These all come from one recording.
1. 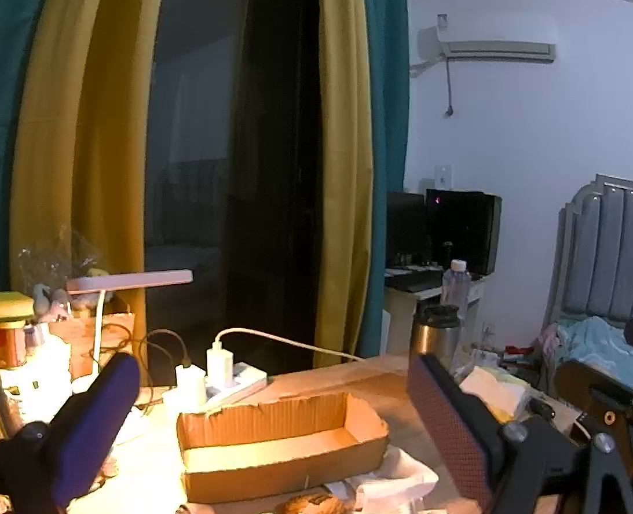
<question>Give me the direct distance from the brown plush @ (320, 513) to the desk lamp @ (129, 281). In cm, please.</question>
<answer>32.1 centimeters</answer>
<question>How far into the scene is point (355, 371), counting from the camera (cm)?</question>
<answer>72.0 centimeters</answer>
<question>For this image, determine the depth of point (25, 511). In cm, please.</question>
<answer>3.9 centimeters</answer>
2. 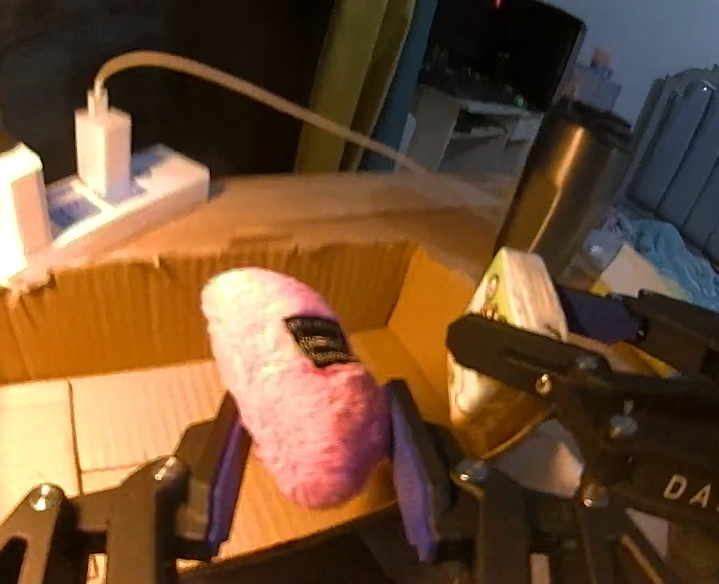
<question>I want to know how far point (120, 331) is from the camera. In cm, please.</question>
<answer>17.5 centimeters</answer>
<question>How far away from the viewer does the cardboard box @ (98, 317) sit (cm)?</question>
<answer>16.5 centimeters</answer>
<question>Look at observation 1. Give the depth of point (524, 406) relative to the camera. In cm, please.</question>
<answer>53.6 centimeters</answer>
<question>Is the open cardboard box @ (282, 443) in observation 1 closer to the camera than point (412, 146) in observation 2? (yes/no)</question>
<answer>Yes</answer>
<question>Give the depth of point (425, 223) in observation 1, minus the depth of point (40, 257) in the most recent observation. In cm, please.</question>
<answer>174.7 centimeters</answer>
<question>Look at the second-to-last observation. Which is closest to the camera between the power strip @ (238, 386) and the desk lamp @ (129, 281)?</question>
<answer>The desk lamp</answer>
